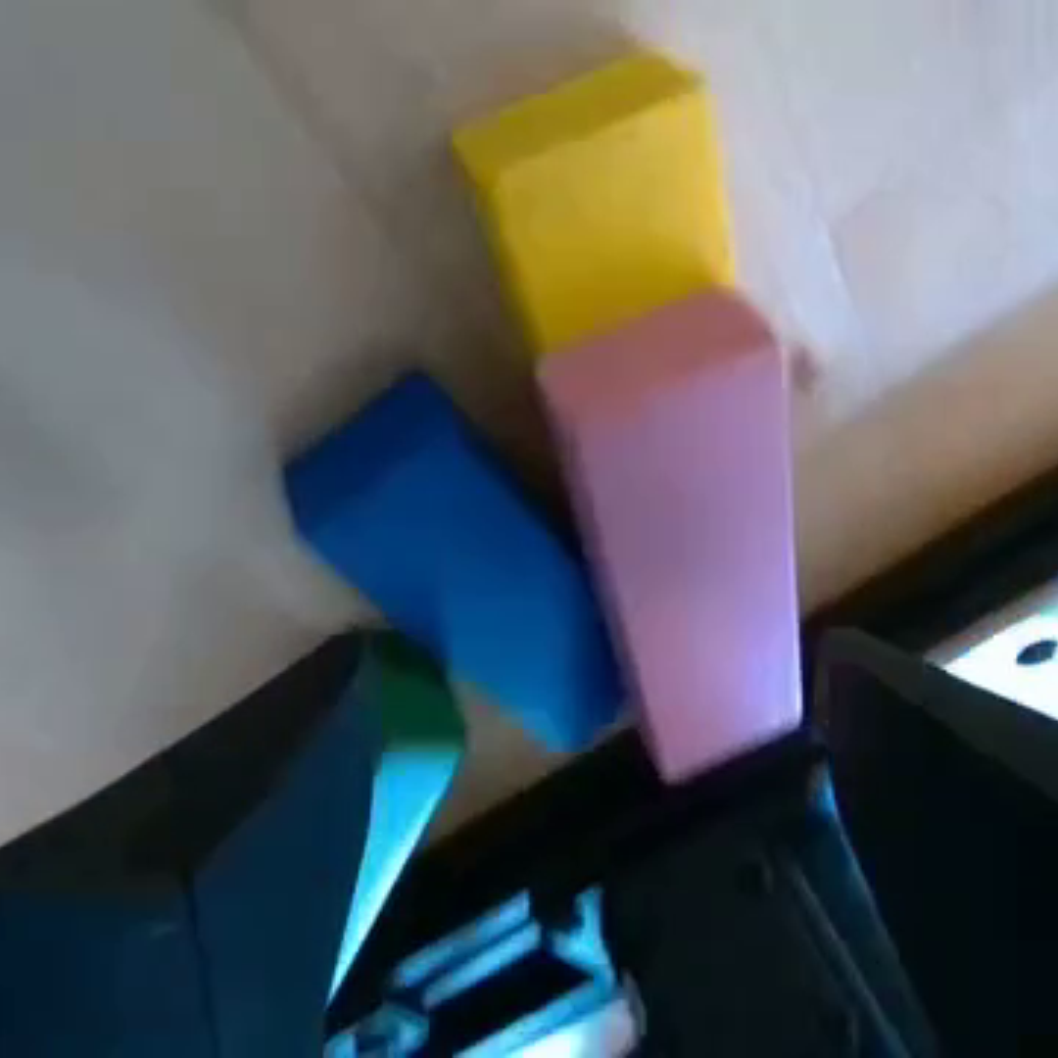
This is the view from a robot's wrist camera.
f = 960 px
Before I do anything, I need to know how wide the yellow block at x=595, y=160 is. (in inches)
1.0 in.
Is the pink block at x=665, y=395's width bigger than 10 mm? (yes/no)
Yes.
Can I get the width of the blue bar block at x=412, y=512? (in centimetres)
2.4 cm.
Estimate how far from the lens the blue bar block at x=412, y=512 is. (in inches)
4.6 in.
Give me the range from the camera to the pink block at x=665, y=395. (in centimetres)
9.9 cm.
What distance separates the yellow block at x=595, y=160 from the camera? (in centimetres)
9.4 cm.
